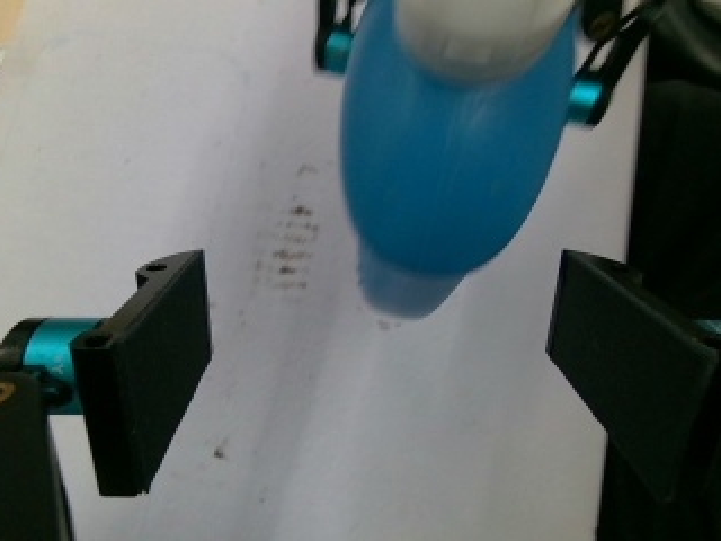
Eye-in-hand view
Prompt: distance camera the surface at (129, 199)
In centimetres, please. Tell me briefly.
Response: Roughly 36.5 cm from the viewpoint.

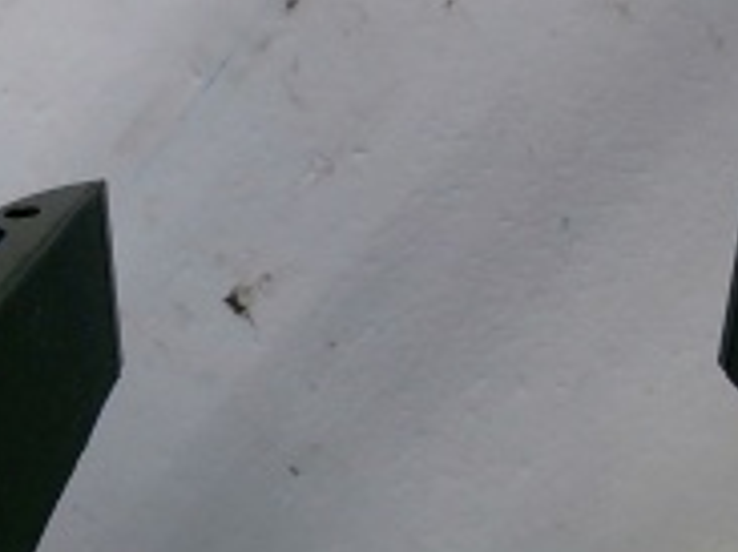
Prompt: distance camera the surface at (425, 501)
In centimetres, please. Tell me briefly.
Response: Roughly 21.4 cm from the viewpoint.

